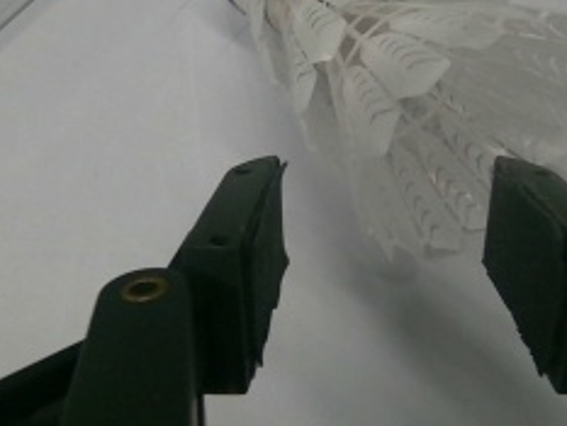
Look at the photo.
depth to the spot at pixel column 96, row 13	214 millimetres
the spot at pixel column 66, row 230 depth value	172 millimetres
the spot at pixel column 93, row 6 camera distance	216 millimetres
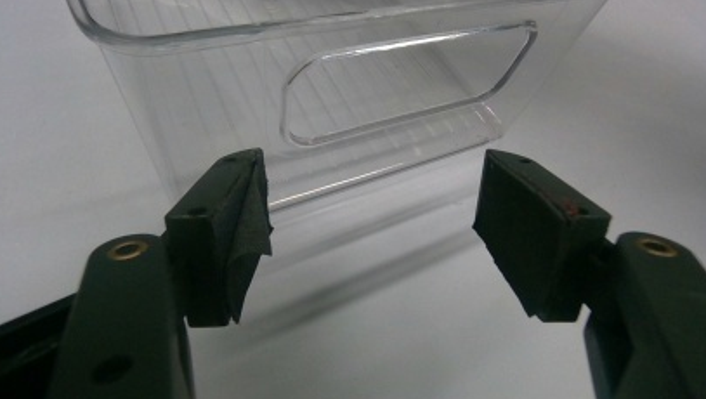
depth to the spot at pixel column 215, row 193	81 millimetres
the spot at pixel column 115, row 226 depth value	132 millimetres
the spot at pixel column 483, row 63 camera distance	218 millimetres
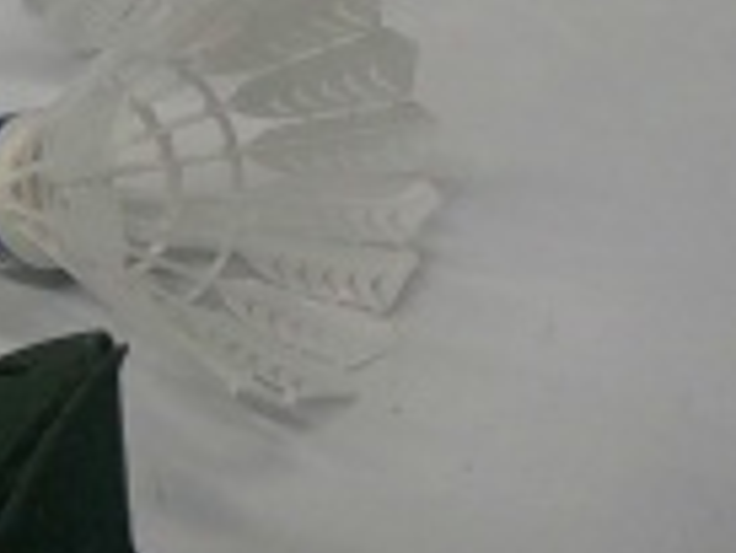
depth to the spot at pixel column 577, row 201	195 millimetres
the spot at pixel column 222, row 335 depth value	184 millimetres
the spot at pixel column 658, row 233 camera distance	186 millimetres
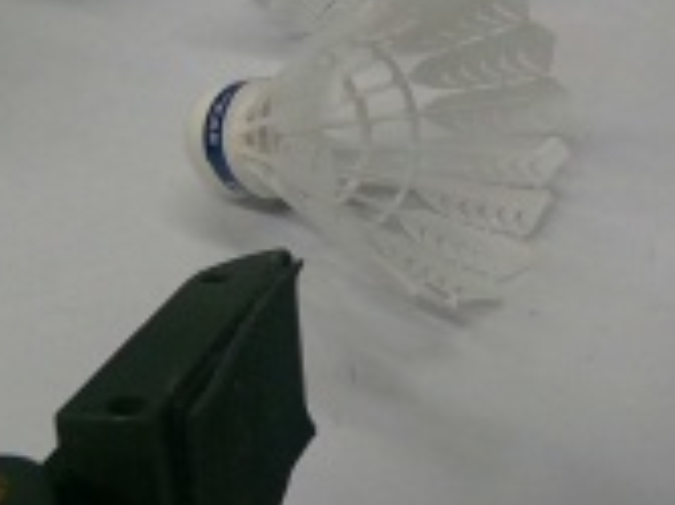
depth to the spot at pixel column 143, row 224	214 millimetres
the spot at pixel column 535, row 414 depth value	146 millimetres
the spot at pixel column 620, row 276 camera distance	162 millimetres
